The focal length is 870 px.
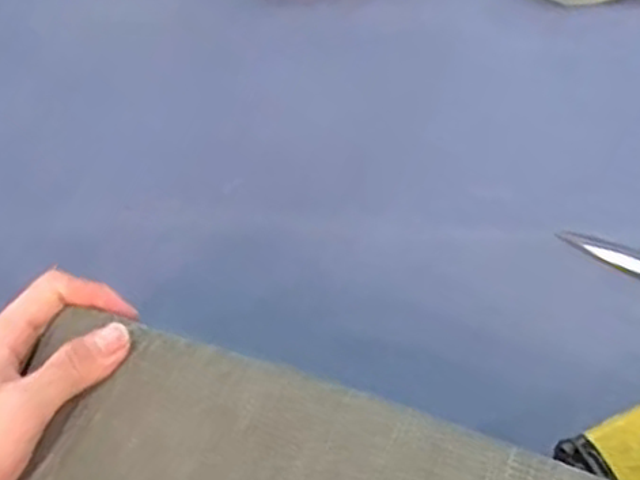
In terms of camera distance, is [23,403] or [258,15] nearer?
[23,403]

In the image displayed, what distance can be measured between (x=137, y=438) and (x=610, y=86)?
0.442 m

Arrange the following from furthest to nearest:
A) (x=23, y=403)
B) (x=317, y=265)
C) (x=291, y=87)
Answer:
(x=291, y=87) > (x=317, y=265) > (x=23, y=403)

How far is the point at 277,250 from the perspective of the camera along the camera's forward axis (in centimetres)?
59.3

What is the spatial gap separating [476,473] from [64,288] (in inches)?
8.99

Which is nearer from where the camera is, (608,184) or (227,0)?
(608,184)

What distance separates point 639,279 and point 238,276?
0.858 ft

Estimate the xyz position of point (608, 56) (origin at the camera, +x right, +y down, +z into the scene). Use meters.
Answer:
(0.217, -0.138, 0.672)

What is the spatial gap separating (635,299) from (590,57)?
0.676ft

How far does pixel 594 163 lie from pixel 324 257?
20.6 cm

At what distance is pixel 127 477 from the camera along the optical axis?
0.411 meters

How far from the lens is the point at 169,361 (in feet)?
1.421

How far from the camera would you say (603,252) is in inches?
23.04

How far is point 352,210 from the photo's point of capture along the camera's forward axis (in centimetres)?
61.7

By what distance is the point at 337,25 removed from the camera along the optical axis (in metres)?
0.686

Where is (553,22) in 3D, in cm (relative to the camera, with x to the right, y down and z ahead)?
(18.0, -16.7, 68.6)

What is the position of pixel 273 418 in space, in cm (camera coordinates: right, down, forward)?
(-2.2, 8.6, 41.6)

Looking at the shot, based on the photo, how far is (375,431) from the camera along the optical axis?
0.409 meters

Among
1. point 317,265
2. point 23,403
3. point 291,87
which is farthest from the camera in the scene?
point 291,87

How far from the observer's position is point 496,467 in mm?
396

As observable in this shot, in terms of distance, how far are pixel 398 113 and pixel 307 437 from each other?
1.017 ft

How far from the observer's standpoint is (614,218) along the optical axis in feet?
1.987

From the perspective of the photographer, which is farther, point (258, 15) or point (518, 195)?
point (258, 15)
